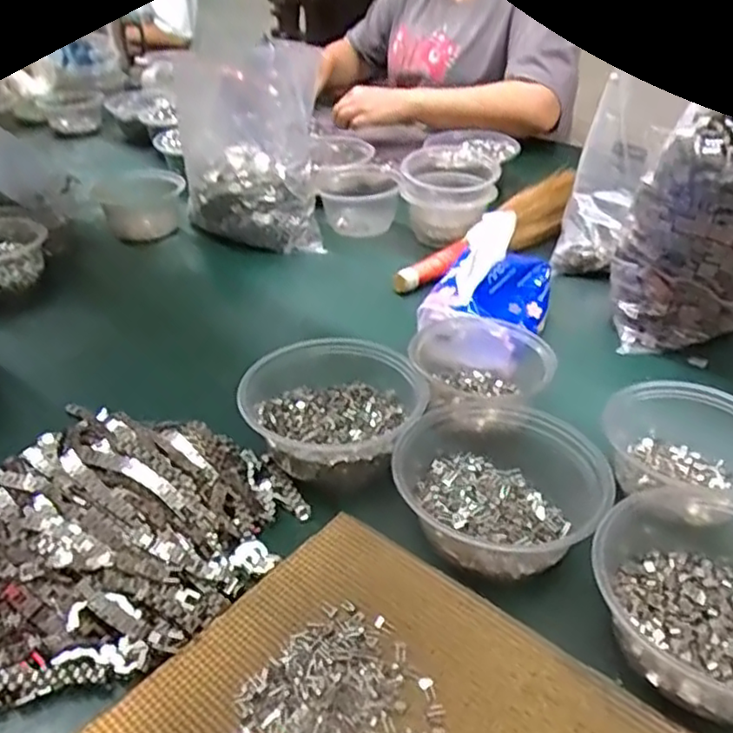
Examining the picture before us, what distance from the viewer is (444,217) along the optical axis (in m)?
0.827

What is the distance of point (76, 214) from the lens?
82.2 cm

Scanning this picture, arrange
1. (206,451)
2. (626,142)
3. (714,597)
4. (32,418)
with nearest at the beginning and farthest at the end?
1. (714,597)
2. (206,451)
3. (32,418)
4. (626,142)

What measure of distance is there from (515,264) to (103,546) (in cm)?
44.2

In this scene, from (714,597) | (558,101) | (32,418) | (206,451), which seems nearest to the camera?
(714,597)

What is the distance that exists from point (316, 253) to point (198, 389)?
8.64 inches

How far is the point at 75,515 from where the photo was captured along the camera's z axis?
1.348ft

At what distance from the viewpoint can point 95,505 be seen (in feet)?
1.373

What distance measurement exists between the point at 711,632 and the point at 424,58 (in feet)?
3.549

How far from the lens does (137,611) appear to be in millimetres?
395

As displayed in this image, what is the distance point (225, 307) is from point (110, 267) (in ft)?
0.470

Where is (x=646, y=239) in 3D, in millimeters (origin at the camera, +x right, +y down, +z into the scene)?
(255, -116, 621)

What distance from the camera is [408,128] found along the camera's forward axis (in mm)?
1117

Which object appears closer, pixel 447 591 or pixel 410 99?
pixel 447 591

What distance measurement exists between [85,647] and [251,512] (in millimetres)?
130

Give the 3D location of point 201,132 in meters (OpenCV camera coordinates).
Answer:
(-0.193, -0.274, 0.799)

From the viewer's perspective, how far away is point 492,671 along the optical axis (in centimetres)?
37.3

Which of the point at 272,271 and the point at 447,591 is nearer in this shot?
the point at 447,591

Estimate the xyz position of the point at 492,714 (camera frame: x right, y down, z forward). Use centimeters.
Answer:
(6.6, 18.1, 35.5)

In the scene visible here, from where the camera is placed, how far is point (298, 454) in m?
0.485

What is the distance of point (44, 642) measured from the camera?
1.218ft

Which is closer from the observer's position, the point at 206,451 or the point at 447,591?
the point at 447,591

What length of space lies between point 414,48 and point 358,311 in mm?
581
